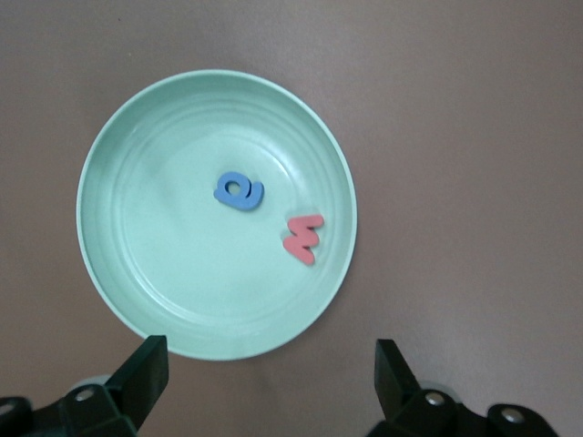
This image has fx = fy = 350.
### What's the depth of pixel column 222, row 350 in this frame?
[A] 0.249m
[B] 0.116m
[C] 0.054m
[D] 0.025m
A

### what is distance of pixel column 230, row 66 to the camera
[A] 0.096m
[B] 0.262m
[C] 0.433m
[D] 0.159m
B

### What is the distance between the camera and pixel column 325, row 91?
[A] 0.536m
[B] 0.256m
B

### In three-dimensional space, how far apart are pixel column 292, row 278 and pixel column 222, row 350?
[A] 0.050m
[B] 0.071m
B

